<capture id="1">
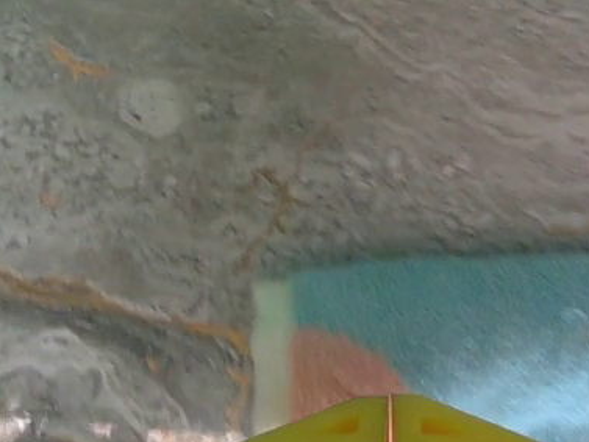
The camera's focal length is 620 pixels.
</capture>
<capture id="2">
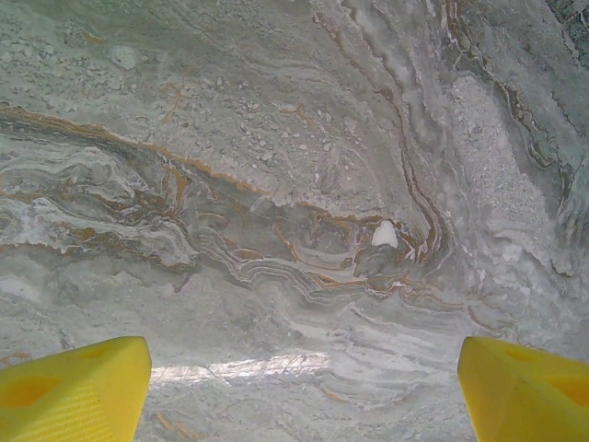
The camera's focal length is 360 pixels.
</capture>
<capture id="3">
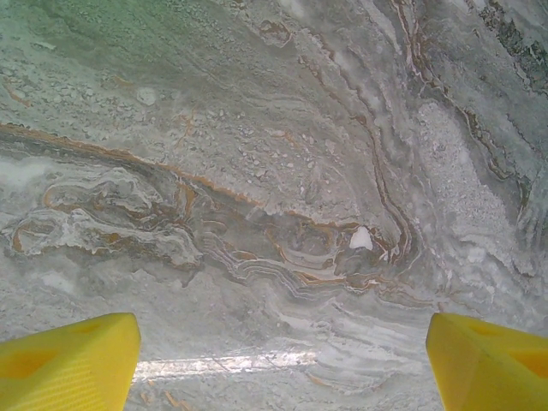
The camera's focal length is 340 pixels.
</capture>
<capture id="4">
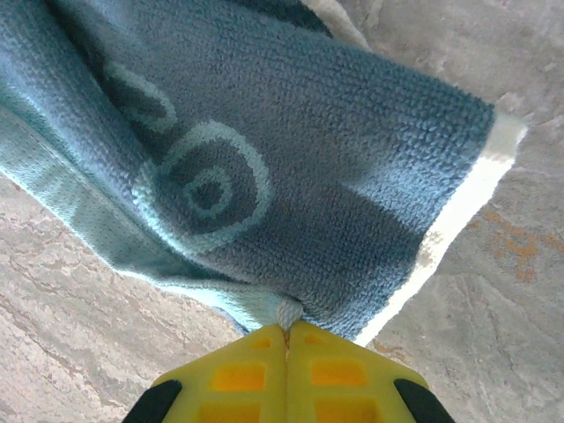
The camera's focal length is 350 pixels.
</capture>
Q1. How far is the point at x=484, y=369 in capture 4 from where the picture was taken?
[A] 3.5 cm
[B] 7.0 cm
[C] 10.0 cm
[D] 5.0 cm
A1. [C] 10.0 cm

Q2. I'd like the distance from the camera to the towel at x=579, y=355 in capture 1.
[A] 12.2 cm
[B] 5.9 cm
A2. [A] 12.2 cm

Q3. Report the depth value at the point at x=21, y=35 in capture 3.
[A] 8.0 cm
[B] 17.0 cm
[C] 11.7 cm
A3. [B] 17.0 cm

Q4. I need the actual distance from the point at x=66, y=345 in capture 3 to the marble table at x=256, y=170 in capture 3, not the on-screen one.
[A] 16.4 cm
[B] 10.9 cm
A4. [A] 16.4 cm

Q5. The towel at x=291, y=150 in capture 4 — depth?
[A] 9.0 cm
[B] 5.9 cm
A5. [A] 9.0 cm

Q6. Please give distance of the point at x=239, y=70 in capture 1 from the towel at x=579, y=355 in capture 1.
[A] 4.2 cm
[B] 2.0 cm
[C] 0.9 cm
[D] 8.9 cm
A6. [D] 8.9 cm

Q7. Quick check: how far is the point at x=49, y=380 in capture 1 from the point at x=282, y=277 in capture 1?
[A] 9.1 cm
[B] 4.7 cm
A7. [B] 4.7 cm

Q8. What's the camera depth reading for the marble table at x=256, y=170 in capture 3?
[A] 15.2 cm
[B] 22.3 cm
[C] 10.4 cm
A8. [B] 22.3 cm

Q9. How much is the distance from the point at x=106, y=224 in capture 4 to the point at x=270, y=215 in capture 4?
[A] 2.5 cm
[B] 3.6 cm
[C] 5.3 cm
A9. [C] 5.3 cm

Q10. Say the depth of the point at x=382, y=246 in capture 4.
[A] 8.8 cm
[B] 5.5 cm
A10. [A] 8.8 cm

